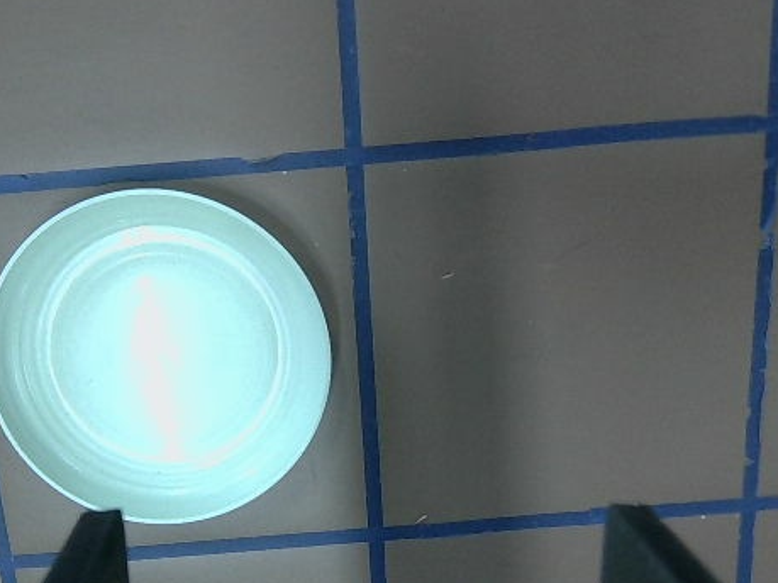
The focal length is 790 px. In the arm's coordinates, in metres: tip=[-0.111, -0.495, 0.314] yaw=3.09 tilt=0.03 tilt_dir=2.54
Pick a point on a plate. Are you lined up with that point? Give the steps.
Plate: at (22, 351)
Going straight down, the gripper lands at: (323, 279)
Offset right in the picture ≈ -0.175 m
Offset up in the picture ≈ -0.038 m
Picture right, in the arm's axes = (cos(yaw), sin(yaw)) = (cos(3.09), sin(3.09)) = (-0.999, 0.052)
Picture up, in the arm's axes = (-sin(yaw), cos(yaw)) = (-0.052, -0.999)
Move = offset right × picture right + offset up × picture up = -0.175 × (-0.999, 0.052) + (-0.038) × (-0.052, -0.999) = (0.177, 0.029) m
Target = tip + move = (-0.111, -0.495) + (0.177, 0.029) = (0.066, -0.466) m
Length of the move = √(0.177² + 0.029²) = 0.179 m
Lined up (within 0.02 m)? 0.179 ≥ 0.02, so no
